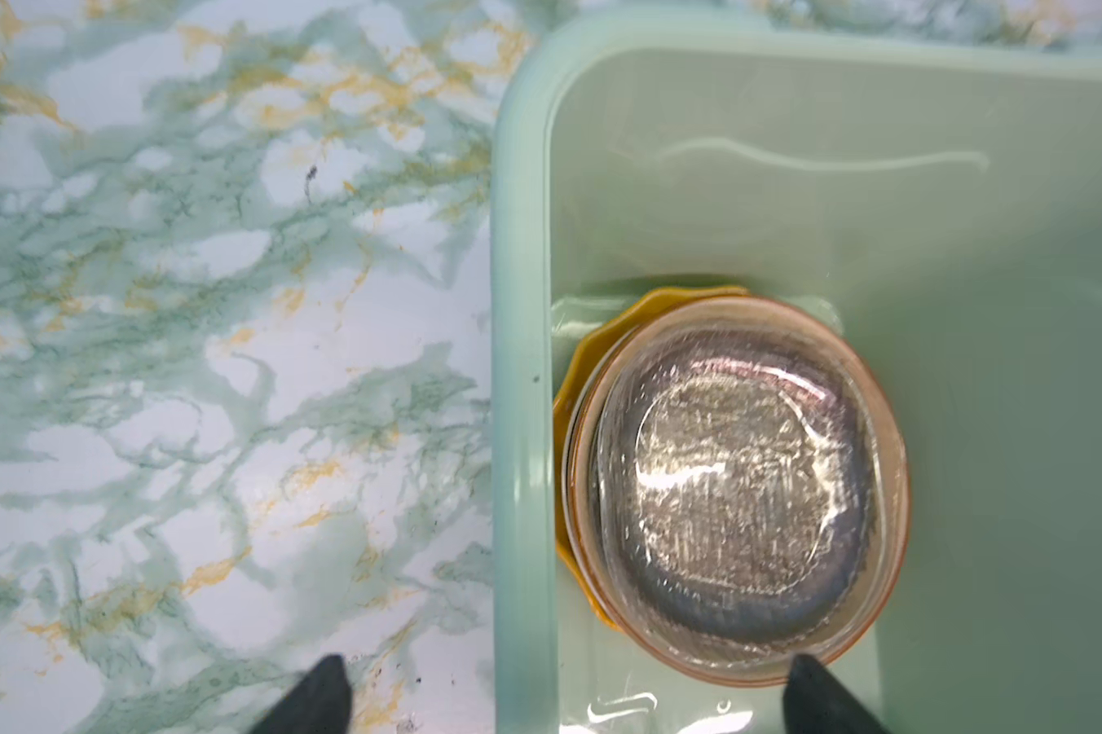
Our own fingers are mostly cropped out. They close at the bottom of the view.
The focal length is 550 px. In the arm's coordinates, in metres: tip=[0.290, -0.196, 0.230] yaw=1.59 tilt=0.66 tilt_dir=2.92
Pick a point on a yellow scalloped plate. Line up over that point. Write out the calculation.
Yellow scalloped plate: pixel (588, 356)
Where the gripper would land: (527, 627)
Offset right in the picture ≈ 0.051 m
Offset up in the picture ≈ 0.092 m
Picture right, in the arm's axes = (cos(yaw), sin(yaw)) = (cos(1.59), sin(1.59)) = (-0.019, 1.000)
Picture up, in the arm's axes = (-sin(yaw), cos(yaw)) = (-1.000, -0.019)
Move = offset right · picture right + offset up · picture up = 0.051 · (-0.019, 1.000) + 0.092 · (-1.000, -0.019) = (-0.093, 0.049) m
New position = tip + move = (0.290, -0.196) + (-0.093, 0.049) = (0.197, -0.147) m
Distance to move = √((-0.093)² + 0.049²) = 0.105 m
Lined up already (within 0.02 m)? 0.105 ≥ 0.02, so no
